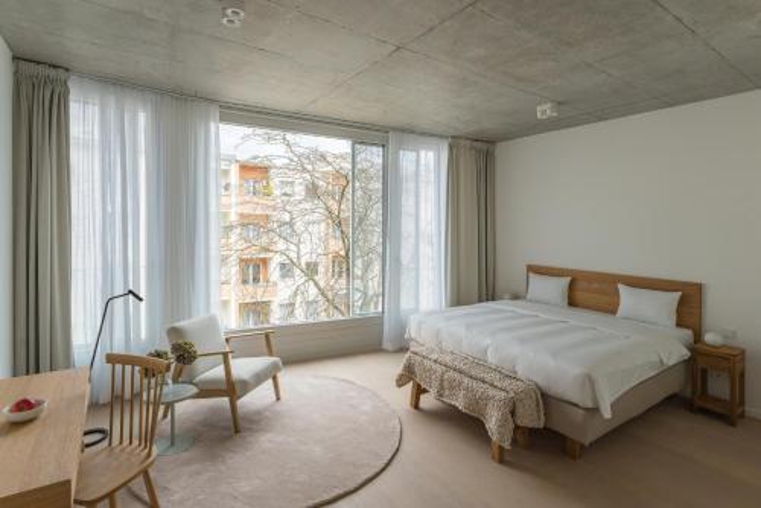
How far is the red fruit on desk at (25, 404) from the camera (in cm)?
160.9
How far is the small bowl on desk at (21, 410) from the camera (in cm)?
159.7
